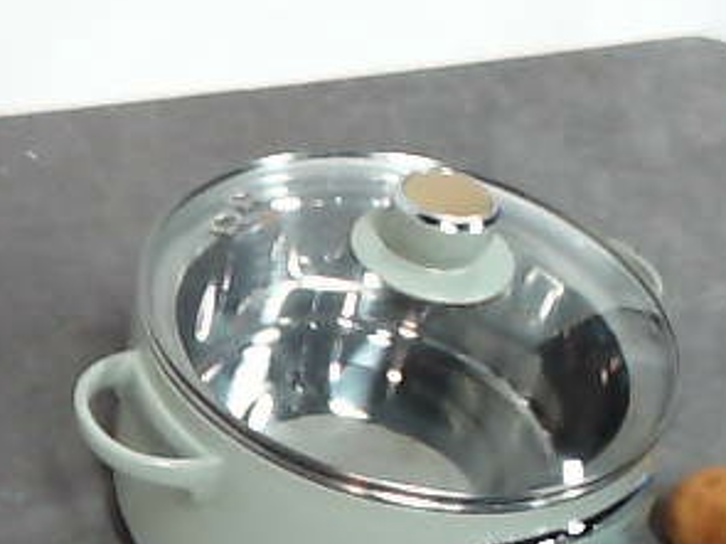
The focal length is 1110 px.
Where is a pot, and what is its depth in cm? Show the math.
Pixel: (338, 540)
Endpoints: (136, 324), (637, 524)
Span in pixels = sqrt((637 - 136)^2 + (524 - 324)^2) = 539 px
Actual span ≈ 21.8 cm
Depth = focal length * actual span / span in pixels = 1110 * 21.8 / 539 = 44.9 cm
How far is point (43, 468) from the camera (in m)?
0.565
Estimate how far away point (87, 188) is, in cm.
75.1
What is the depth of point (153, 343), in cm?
44.0
